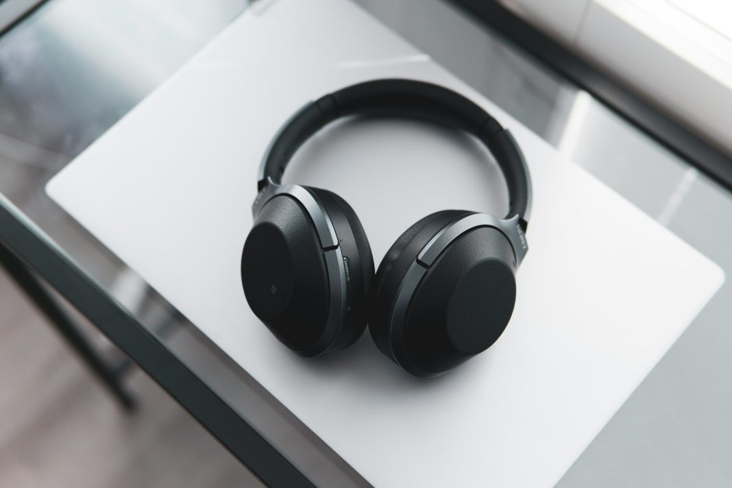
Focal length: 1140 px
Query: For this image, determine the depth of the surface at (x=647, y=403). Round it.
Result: 0.77 meters
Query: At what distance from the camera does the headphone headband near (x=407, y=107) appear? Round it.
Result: 0.78 meters
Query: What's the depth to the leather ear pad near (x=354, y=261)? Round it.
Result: 0.66 meters
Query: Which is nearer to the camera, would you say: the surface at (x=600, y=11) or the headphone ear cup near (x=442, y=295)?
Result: the headphone ear cup near (x=442, y=295)
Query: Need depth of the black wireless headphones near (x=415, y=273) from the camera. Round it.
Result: 0.65 meters
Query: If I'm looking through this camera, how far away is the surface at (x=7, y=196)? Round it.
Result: 0.86 meters
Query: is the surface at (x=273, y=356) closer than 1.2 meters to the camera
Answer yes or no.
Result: yes
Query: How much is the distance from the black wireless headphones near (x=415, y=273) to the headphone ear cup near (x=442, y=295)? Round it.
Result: 0.02 meters
